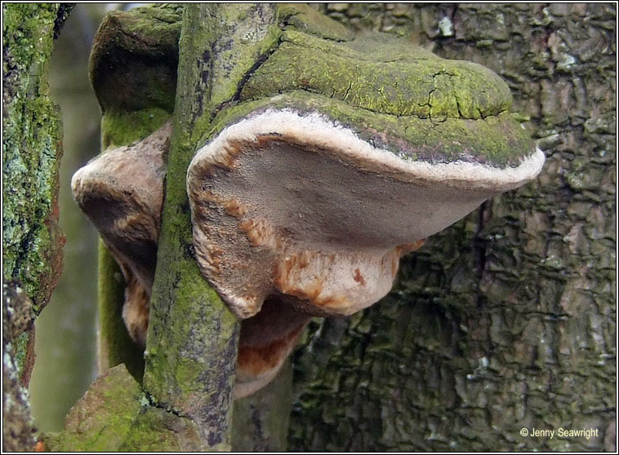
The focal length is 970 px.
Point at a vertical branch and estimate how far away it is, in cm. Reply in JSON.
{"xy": [180, 281], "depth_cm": 33.1}
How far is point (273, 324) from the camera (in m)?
0.402
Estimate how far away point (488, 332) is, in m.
0.470
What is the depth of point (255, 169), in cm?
30.4
